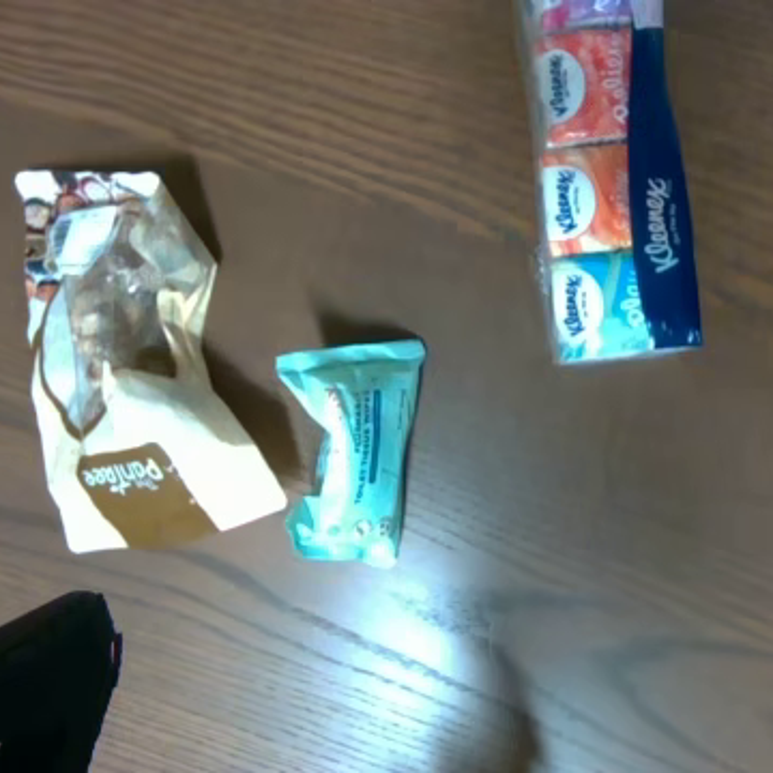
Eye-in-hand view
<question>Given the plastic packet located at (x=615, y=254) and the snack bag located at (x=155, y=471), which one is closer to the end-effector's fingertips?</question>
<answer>plastic packet</answer>
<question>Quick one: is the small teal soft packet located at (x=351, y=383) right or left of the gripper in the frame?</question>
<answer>left</answer>
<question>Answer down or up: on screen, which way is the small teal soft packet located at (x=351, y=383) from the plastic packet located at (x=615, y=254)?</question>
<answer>down</answer>
